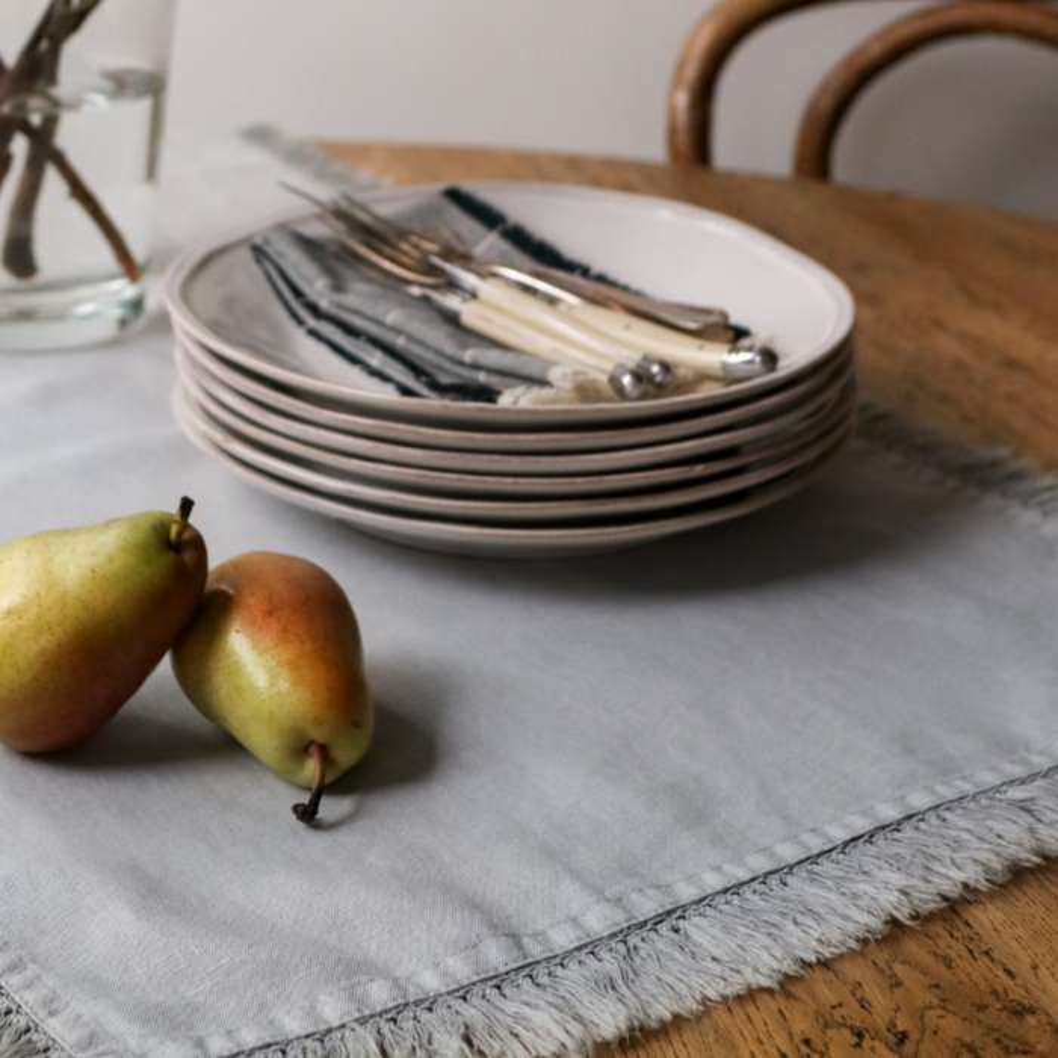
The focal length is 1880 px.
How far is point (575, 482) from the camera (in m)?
0.643
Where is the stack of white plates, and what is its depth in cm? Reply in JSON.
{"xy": [523, 449], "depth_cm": 64.2}
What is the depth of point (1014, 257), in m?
0.991
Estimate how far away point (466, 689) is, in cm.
62.2
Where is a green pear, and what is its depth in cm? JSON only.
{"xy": [281, 667], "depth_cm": 56.3}
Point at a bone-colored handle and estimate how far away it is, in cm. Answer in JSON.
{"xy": [605, 328], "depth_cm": 73.5}
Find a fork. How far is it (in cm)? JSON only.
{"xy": [532, 307], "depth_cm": 75.1}
